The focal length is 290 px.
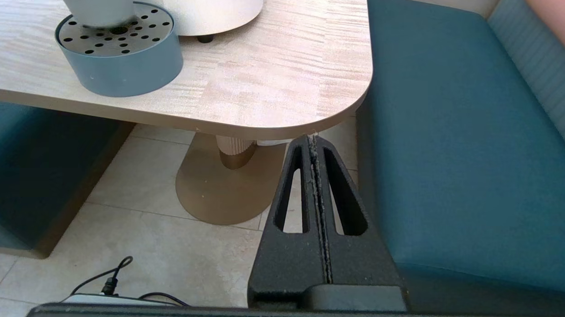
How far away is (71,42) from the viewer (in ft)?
0.986

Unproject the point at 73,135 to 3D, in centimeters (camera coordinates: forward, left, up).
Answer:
(87.6, 63.1, 6.9)

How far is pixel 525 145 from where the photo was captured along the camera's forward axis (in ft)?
2.448

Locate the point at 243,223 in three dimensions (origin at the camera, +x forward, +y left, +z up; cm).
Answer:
(100.4, 13.4, -22.1)

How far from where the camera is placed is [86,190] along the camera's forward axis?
99.9cm

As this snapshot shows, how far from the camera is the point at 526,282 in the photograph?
54.5cm

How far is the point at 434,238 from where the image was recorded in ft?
1.878

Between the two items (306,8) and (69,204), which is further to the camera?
(69,204)

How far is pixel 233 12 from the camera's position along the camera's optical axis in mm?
383

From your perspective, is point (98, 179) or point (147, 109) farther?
point (98, 179)

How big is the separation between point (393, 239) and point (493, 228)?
0.699ft

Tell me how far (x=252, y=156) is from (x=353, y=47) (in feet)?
2.667

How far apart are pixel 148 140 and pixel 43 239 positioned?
0.491 metres

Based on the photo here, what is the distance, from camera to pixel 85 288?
2.816 ft

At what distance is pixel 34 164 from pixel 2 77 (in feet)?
1.789

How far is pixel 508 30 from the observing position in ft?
3.469

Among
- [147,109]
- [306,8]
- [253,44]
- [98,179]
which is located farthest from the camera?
[98,179]

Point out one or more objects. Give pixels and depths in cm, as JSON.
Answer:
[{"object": "drip tray", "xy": [117, 62], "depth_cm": 29.4}]
